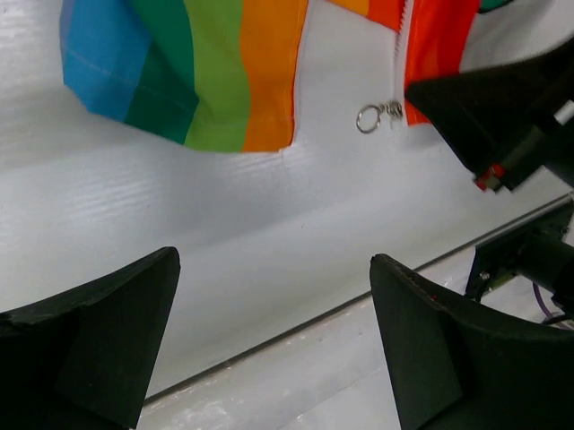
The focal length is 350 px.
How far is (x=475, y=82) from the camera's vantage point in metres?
0.22

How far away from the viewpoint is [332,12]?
20.9cm

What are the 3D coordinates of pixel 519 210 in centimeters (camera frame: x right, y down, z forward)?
(29.2, -1.0, 43.8)

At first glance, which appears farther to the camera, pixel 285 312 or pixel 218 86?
pixel 285 312

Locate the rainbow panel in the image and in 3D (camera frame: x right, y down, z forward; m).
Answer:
[216, 73], at (-0.034, -0.070, 0.170)

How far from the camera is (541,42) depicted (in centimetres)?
31.2

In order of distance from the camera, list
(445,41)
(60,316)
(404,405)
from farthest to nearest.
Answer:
(445,41), (404,405), (60,316)

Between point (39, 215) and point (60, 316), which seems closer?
point (60, 316)

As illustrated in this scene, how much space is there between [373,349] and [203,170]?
312 mm

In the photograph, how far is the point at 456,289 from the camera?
44.2 centimetres

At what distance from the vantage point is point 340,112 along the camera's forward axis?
24.5 cm

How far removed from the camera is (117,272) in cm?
11.4

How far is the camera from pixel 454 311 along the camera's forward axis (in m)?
0.08

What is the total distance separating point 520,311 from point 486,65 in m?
0.50

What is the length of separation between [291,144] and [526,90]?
139mm

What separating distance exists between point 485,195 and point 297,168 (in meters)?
0.25

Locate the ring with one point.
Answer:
(368, 117)

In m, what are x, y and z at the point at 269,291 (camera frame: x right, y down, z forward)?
(-0.015, 0.061, 0.293)

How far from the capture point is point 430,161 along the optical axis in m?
0.32
